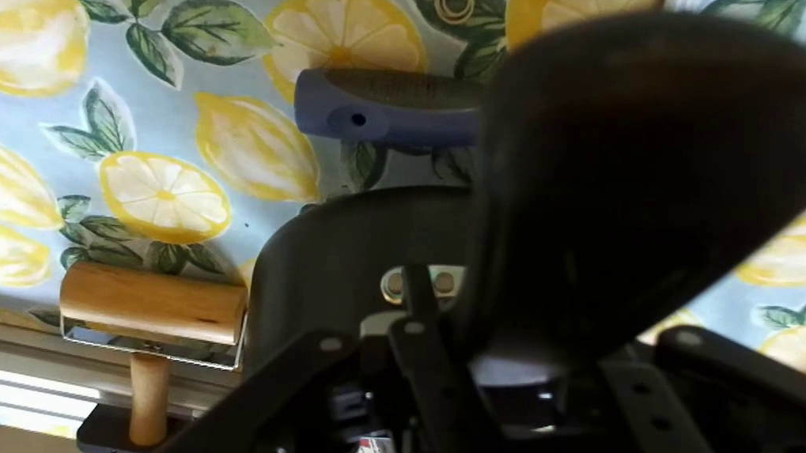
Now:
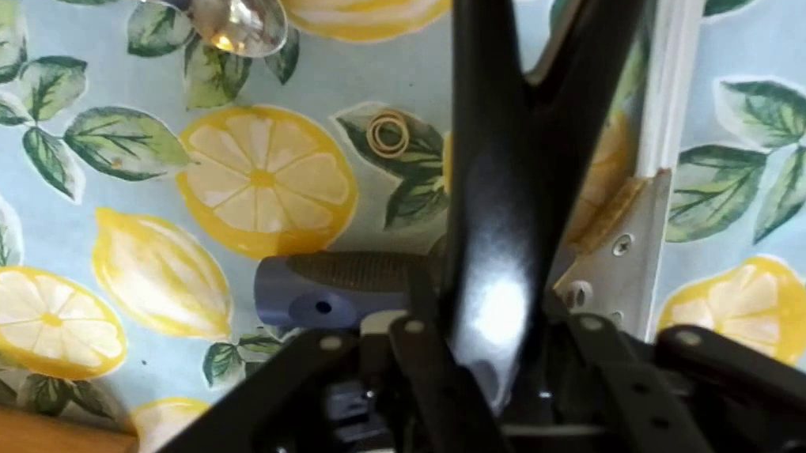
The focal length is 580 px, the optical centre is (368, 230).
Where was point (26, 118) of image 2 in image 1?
[127, 16]
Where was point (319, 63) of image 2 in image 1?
out of view
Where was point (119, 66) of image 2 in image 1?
out of view
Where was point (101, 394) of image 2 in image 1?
[213, 254]
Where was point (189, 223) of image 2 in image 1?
[277, 99]
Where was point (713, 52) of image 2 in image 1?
out of view
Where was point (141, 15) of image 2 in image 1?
out of view
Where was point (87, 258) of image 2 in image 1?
[191, 138]
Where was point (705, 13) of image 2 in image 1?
out of view
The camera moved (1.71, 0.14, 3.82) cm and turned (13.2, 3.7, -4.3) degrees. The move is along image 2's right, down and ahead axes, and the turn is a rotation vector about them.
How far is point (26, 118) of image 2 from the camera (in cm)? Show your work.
Same point in image 1: (127, 16)
Lens distortion: small
With the camera's turn undone = (127, 16) rotated by (-13.2, -3.7, 4.3) degrees = (109, 137)
Shift in x = 109 - 26 = 83 px
Pixels from centre = 109 - 368 = -259 px
Depth = (focal length * move right - pixels from centre * move ahead) / shift = (580 * 1.71 - (-259) * 3.82) / 83 = (991.8 - (-989.38)) / 83 = 1981.18 / 83 = 23.9 cm
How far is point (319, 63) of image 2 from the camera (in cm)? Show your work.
Same point in image 1: out of view, so can't triangulate
Depth: about 21.8 cm
